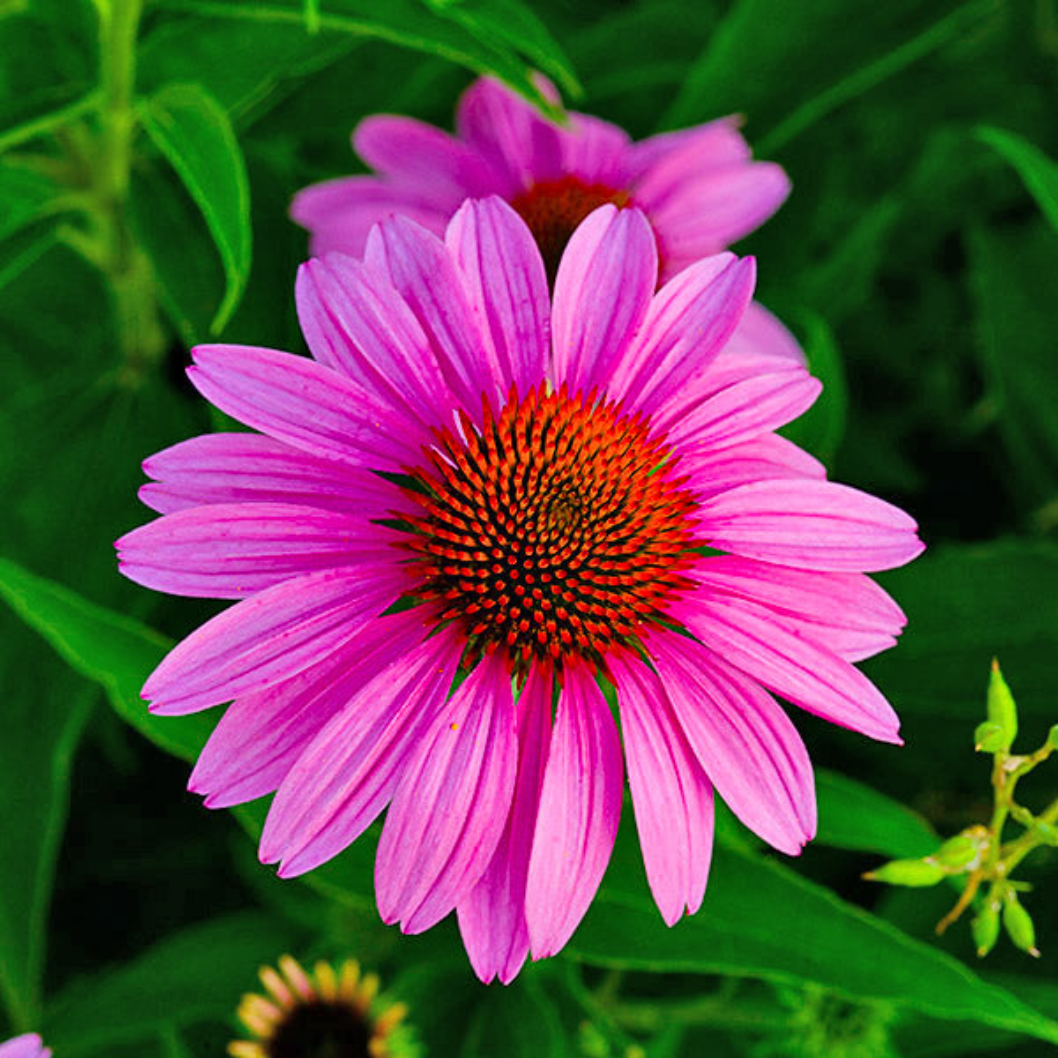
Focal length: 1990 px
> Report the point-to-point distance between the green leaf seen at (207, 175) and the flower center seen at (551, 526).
The flower center seen at (551, 526) lies at a distance from the green leaf seen at (207, 175) of about 6.5 centimetres.
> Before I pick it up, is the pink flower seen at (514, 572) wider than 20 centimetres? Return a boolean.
false
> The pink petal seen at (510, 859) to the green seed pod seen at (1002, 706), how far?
The actual distance between the pink petal seen at (510, 859) and the green seed pod seen at (1002, 706) is close to 6.4 centimetres.
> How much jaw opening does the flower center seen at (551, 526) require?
The breadth of the flower center seen at (551, 526) is about 3.7 centimetres.
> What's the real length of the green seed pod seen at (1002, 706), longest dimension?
Physically, the green seed pod seen at (1002, 706) is about 1.1 centimetres in length.
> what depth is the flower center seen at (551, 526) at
The depth of the flower center seen at (551, 526) is 27.2 centimetres.
